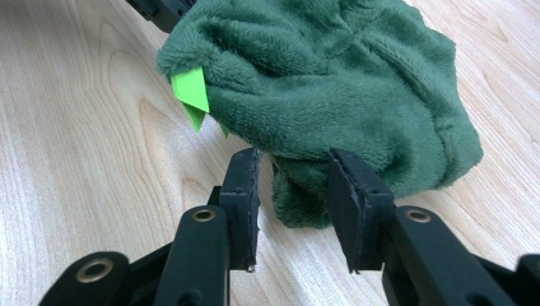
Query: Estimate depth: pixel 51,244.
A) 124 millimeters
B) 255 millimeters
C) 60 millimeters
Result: A)
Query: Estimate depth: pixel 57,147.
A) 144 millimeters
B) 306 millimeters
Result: A)
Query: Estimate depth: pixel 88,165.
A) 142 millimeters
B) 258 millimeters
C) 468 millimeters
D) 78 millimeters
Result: A)
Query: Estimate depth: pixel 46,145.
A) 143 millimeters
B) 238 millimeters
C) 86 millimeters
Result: A)
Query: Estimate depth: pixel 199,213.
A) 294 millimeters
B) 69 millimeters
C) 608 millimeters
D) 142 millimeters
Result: B)
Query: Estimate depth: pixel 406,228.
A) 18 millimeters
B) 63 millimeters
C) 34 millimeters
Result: B)
